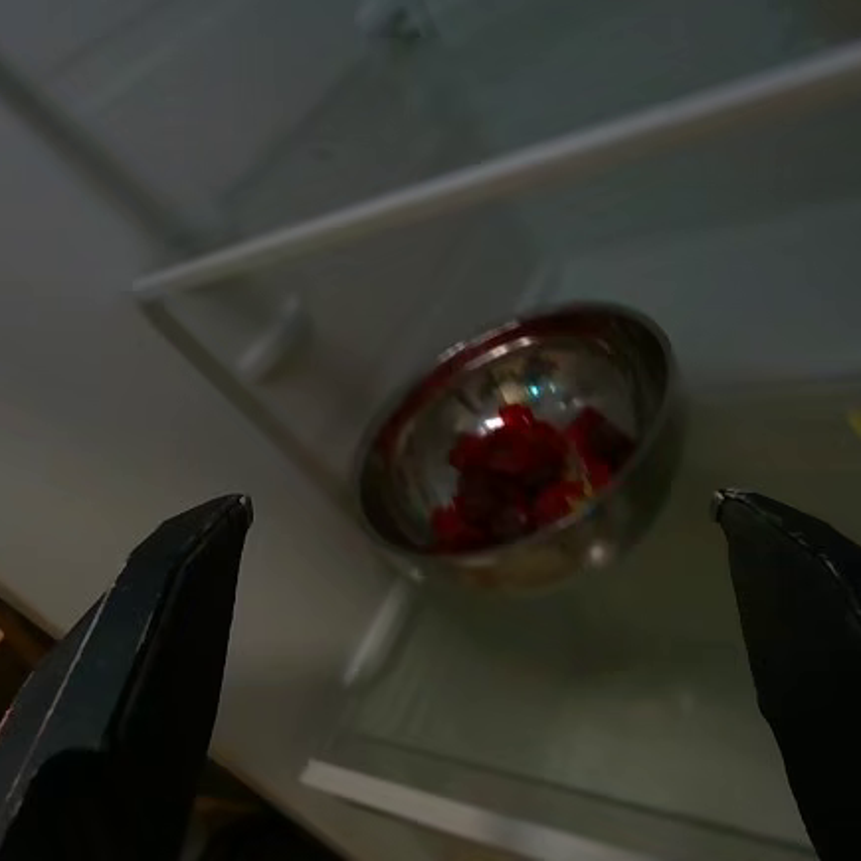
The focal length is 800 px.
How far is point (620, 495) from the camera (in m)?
0.30
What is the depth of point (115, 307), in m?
0.34
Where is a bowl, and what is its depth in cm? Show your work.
Position in the image: (573, 357)
Edge pixels: (364, 520), (679, 396)
Size in the image = √((679 − 364)² + (520 − 396)²) = 339 px
Actual size ≈ 15.6 cm
Depth = focal length × actual size ÷ size in the image = 800 × 15.6 ÷ 339 = 36.8 cm
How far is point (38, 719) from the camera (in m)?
0.07
